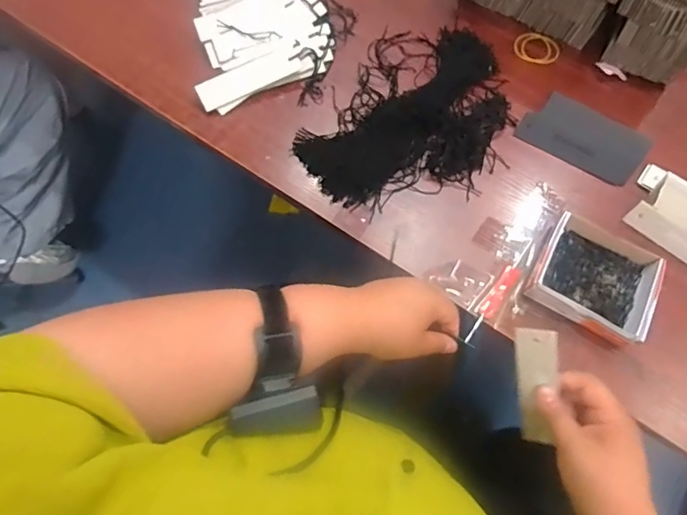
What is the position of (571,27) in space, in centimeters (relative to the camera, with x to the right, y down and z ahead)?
(29.6, -29.9, 62.4)

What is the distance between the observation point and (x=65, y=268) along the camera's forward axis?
1.080 metres

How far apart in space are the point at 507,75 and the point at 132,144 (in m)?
1.059

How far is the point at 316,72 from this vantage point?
1.965 ft

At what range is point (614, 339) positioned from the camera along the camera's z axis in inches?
18.34

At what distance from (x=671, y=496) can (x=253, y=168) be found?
1264mm

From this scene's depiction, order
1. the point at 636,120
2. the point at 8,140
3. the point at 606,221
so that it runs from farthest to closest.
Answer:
the point at 8,140, the point at 636,120, the point at 606,221

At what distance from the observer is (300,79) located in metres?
0.593

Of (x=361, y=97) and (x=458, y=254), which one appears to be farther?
(x=361, y=97)

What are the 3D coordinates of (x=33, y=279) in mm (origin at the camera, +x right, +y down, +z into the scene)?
(-664, 48, 1029)

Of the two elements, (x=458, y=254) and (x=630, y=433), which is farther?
(x=458, y=254)

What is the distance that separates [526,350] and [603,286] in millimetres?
156

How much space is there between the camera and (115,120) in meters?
1.503

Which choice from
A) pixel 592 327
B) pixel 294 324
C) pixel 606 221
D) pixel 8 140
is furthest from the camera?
pixel 8 140

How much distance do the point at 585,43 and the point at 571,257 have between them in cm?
31.6

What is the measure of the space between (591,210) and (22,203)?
100.0 centimetres

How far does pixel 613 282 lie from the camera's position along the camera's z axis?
50.8 cm

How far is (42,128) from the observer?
0.913 metres

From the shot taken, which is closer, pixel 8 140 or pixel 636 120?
pixel 636 120

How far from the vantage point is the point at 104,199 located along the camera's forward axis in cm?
129.6

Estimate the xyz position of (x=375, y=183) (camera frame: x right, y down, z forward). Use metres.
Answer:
(0.036, -0.084, 0.545)

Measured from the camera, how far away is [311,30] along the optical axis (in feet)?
1.996

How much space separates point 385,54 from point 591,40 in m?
0.274
